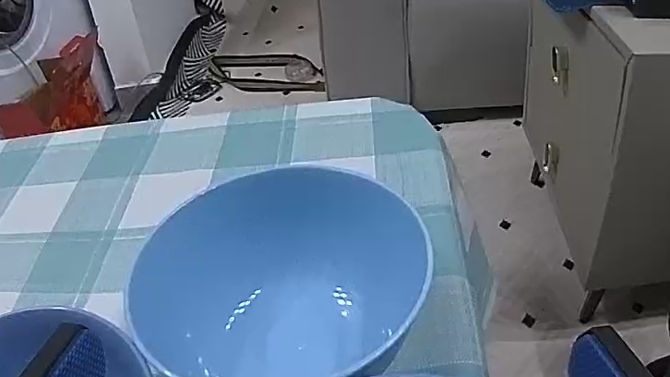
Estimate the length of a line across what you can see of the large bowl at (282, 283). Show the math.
Real size ≈ 16.2 cm
Edge pixels: (134, 335), (427, 232)
Size in the image = √((427 - 134)² + (335 - 232)²) = 311 px
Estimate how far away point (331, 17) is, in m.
1.132
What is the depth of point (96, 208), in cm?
48.7
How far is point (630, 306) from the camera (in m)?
0.807
